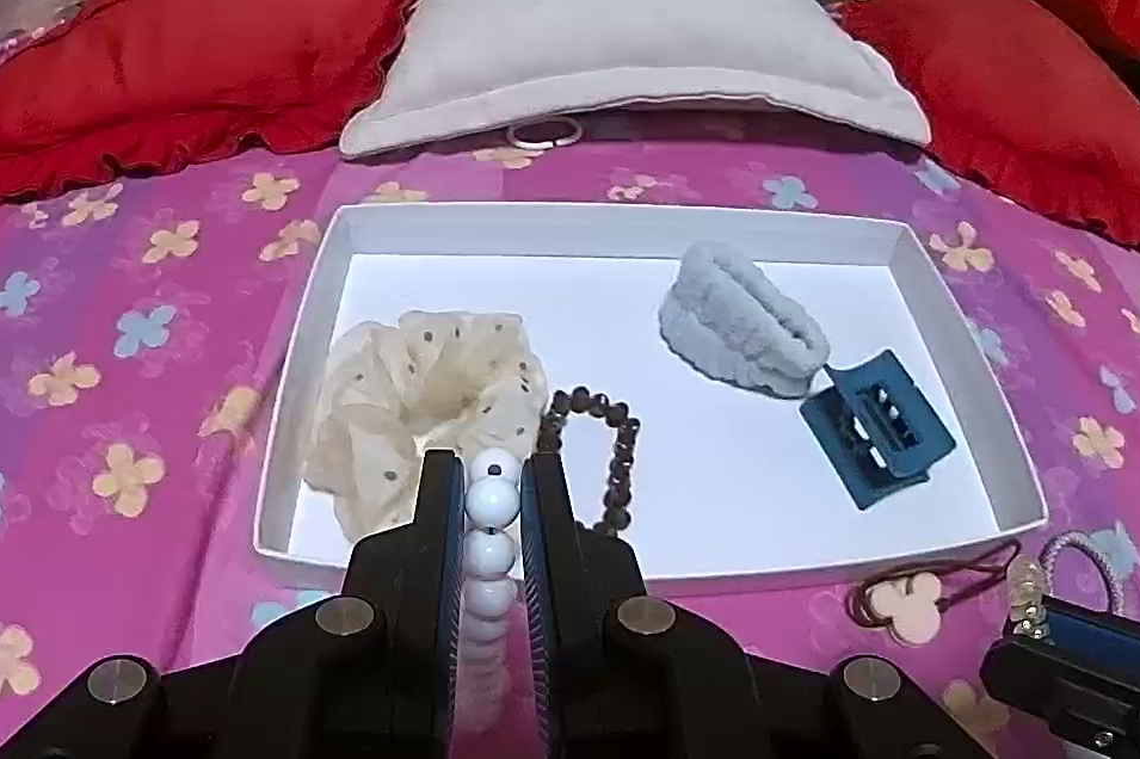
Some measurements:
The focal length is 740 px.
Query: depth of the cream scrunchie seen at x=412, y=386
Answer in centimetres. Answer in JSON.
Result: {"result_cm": 30.9}
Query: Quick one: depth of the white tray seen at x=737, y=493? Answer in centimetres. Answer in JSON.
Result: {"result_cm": 30.1}
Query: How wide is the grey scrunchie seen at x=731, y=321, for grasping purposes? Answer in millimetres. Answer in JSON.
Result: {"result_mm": 54}
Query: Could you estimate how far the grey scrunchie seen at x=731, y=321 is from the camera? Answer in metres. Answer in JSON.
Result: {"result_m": 0.324}
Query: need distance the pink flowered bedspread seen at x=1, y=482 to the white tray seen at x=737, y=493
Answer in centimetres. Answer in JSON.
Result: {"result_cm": 35.0}
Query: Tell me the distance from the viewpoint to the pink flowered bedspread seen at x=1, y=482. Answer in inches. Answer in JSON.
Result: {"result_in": 11.8}
